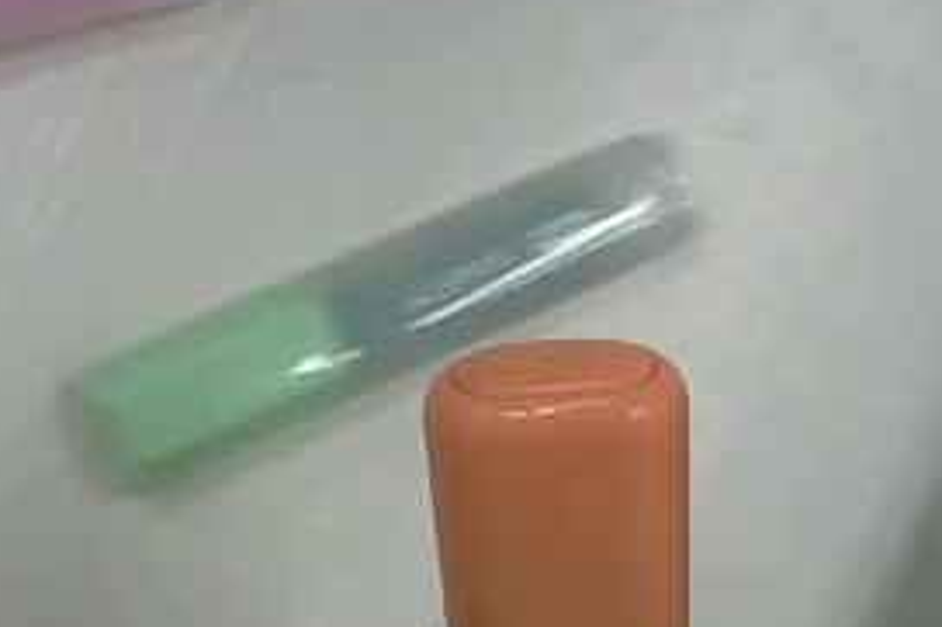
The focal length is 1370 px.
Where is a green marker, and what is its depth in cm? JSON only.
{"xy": [431, 289], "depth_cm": 24.5}
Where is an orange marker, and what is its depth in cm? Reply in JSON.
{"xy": [555, 438], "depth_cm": 12.0}
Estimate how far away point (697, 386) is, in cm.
27.4
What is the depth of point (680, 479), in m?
0.129
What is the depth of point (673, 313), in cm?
27.2
